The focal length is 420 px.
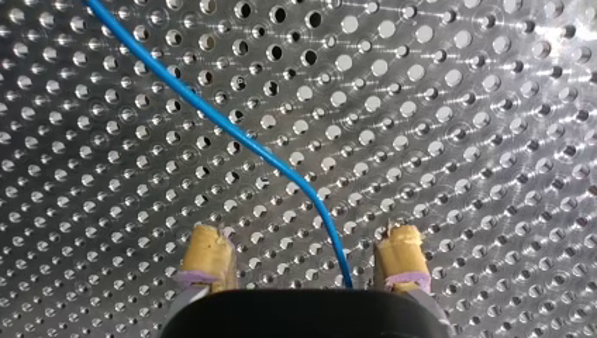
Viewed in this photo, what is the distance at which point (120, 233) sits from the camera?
0.298m

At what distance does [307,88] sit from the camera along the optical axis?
243 millimetres

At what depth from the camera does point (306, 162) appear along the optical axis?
25.9 centimetres

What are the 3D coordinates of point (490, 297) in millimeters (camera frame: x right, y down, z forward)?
(122, 75, 272)

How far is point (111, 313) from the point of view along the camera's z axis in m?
0.324

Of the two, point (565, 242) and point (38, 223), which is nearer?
point (565, 242)

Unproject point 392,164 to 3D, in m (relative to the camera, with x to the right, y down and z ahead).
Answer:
(0.054, -0.010, 0.250)

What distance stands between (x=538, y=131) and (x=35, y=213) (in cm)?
32.9

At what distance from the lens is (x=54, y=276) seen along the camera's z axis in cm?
31.9

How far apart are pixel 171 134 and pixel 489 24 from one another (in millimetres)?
193

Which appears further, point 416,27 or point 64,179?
point 64,179

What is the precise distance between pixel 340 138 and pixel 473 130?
7.4 centimetres

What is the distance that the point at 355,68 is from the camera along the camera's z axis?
0.236 metres

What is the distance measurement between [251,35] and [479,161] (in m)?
0.147

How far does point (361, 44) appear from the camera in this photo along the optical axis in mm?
232

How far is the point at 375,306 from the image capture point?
0.278 ft

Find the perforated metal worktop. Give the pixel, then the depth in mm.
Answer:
[456, 106], 234 mm

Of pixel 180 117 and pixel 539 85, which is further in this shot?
pixel 180 117
